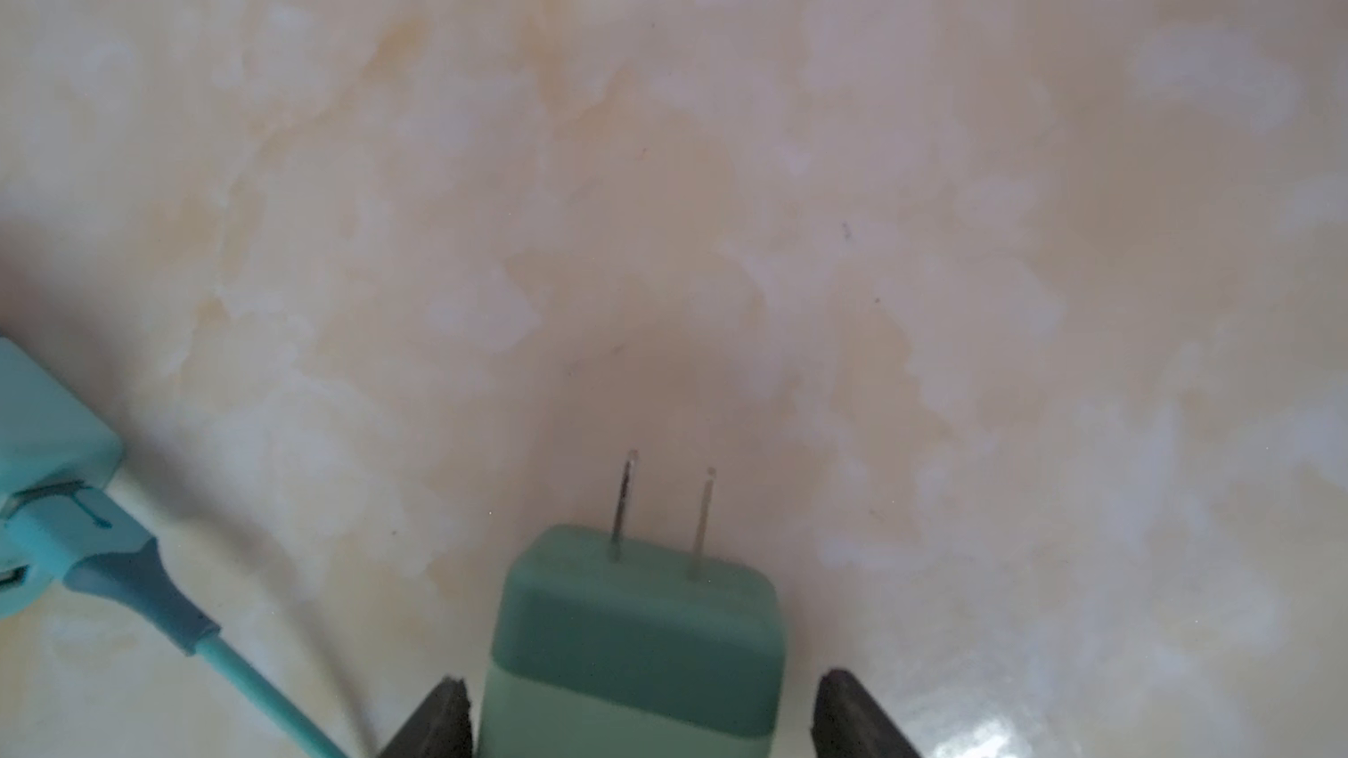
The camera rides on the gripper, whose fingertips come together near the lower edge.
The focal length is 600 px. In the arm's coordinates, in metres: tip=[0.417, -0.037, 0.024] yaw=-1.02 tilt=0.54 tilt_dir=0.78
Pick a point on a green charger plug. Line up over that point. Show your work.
Green charger plug: pixel (625, 718)
Spot straight below the gripper: (636, 707)
Offset right in the picture ≈ 0.001 m
Offset up in the picture ≈ 0.005 m
Picture right, in the arm's axes = (cos(yaw), sin(yaw)) = (cos(-1.02), sin(-1.02)) = (0.523, -0.852)
Picture up, in the arm's axes = (-sin(yaw), cos(yaw)) = (0.852, 0.523)
Move = offset right * picture right + offset up * picture up = 0.001 * (0.523, -0.852) + 0.005 * (0.852, 0.523) = (0.005, 0.002) m
Goal = tip + move = (0.417, -0.037) + (0.005, 0.002) = (0.422, -0.035) m
Distance to move = sqrt(0.005^2 + 0.002^2) = 0.005 m
Lined up to begin with (within 0.02 m)? 0.005 < 0.02, so yes
